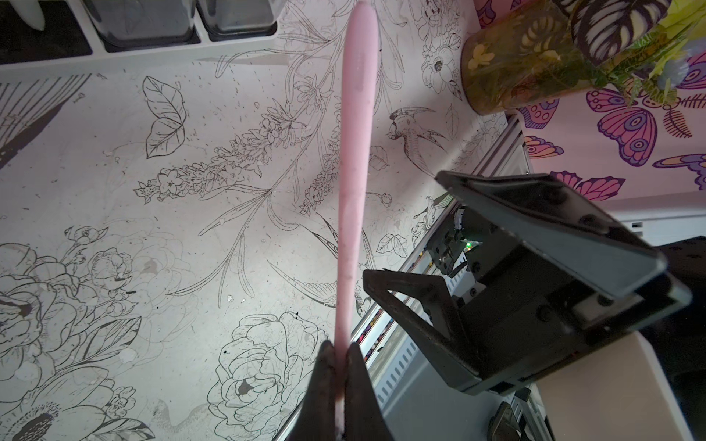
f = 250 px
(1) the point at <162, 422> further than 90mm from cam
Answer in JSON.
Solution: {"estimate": true}
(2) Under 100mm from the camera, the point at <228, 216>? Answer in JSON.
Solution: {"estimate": false}
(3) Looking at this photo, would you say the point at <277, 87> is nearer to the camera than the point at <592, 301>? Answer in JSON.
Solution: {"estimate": false}
